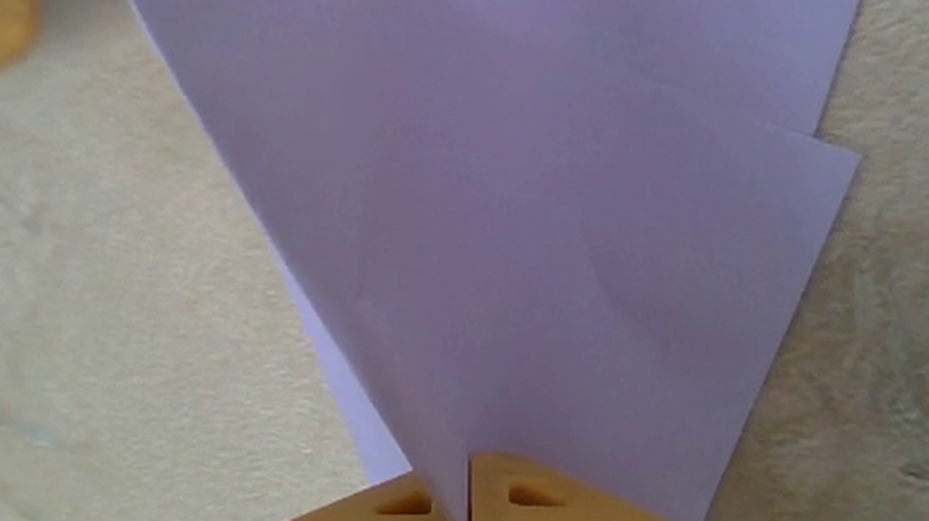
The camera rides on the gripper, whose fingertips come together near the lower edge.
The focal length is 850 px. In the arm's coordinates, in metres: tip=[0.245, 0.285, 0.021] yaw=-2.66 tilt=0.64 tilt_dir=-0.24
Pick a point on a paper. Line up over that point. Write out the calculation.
Paper: pixel (466, 20)
Spot straight below the gripper: (510, 470)
Offset right in the picture ≈ -0.006 m
Offset up in the picture ≈ 0.054 m
Picture right, in the arm's axes = (cos(yaw), sin(yaw)) = (cos(-2.66), sin(-2.66)) = (-0.886, -0.463)
Picture up, in the arm's axes = (-sin(yaw), cos(yaw)) = (0.463, -0.886)
Move = offset right × picture right + offset up × picture up = -0.006 × (-0.886, -0.463) + 0.054 × (0.463, -0.886) = (0.030, -0.045) m
Target = tip + move = (0.245, 0.285) + (0.030, -0.045) = (0.275, 0.240) m
Length of the move = √(0.030² + (-0.045)²) = 0.054 m
Lined up before moving (within 0.02 m)? 0.054 ≥ 0.02, so no
